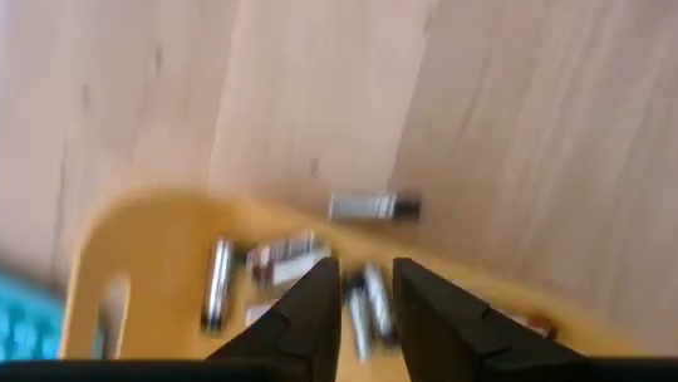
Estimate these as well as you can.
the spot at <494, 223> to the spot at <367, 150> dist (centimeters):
7
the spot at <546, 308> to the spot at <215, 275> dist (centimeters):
16
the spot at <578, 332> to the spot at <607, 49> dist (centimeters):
13
